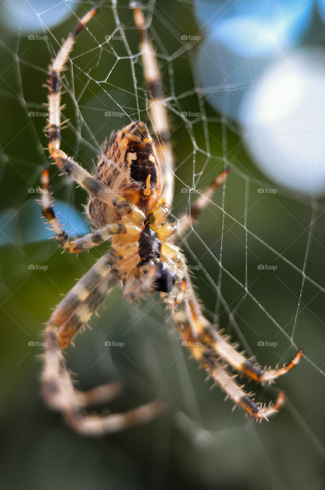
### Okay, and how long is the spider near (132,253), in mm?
36 mm

